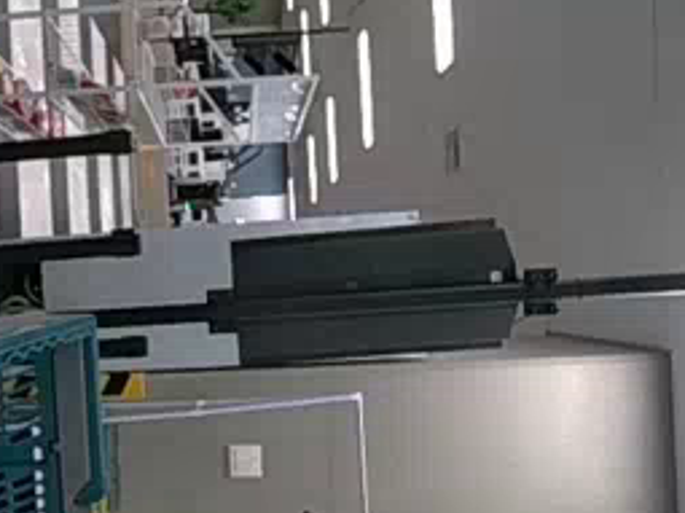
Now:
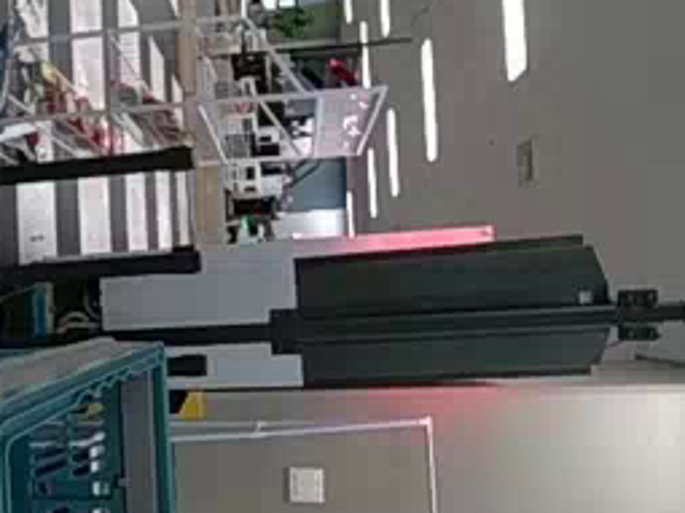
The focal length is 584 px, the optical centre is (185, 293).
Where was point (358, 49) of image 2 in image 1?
[298, 37]
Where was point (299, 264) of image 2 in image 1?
[235, 246]
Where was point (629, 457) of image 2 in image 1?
[538, 424]
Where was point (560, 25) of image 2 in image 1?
[483, 20]
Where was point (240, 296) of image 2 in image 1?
[178, 278]
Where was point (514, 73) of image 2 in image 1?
[442, 66]
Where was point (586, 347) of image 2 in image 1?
[497, 322]
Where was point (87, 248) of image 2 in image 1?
[27, 232]
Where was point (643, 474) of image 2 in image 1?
[549, 438]
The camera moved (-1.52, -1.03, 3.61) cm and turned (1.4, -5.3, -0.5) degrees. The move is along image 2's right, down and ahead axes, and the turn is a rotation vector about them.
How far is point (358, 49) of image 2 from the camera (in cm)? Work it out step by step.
Match in image 1: (298, 37)
Lens distortion: small
With the camera's turn undone = (298, 37) rotated by (-1.4, 5.3, 0.5) degrees = (356, 50)
Shift in x = 356 - 358 = -2 px, too small to triangulate
Estimated depth: about 621.3 cm
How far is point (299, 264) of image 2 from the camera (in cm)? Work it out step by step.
Match in image 1: (235, 246)
Lens distortion: small
With the camera's turn undone = (235, 246) rotated by (-1.4, 5.3, 0.5) degrees = (290, 261)
Shift in x = 290 - 299 = -9 px, too small to triangulate
Estimated depth: about 150.8 cm
